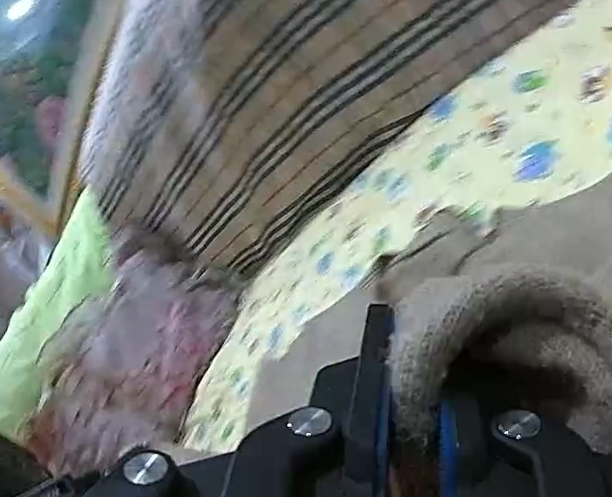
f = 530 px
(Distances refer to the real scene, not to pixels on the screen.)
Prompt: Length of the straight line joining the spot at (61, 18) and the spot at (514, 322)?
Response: 1.127 meters

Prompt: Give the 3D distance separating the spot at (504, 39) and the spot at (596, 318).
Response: 0.407 meters

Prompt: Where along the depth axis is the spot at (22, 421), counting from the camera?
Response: 0.695 meters

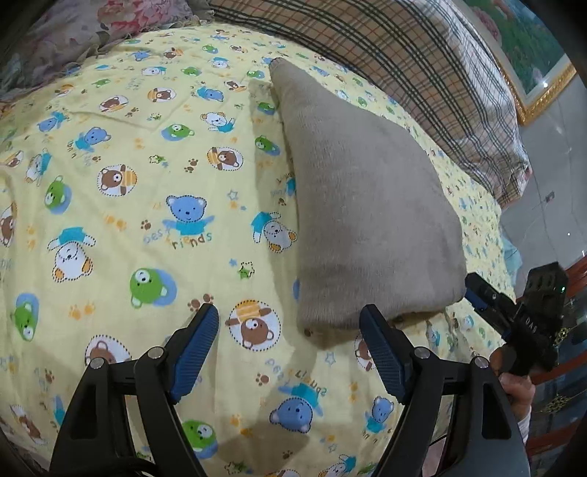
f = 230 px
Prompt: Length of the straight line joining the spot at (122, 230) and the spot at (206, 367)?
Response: 0.092 meters

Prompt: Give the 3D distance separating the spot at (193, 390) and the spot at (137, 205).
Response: 0.115 meters

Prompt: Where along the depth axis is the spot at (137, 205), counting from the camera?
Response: 0.120 meters

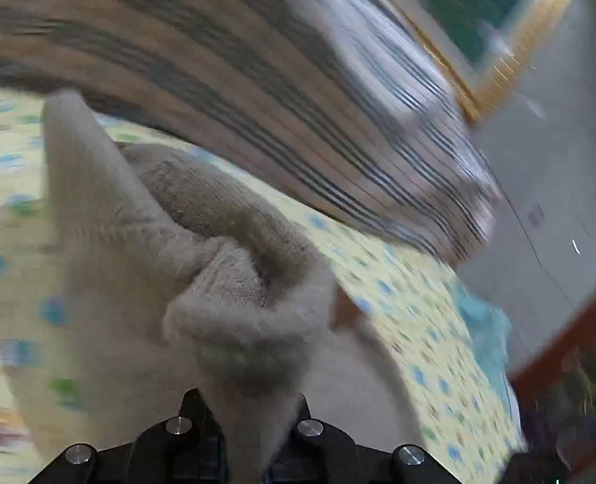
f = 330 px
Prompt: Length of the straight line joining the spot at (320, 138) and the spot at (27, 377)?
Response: 0.495 meters

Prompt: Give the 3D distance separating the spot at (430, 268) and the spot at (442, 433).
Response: 0.450 meters

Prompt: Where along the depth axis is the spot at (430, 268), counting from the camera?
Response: 0.760 meters

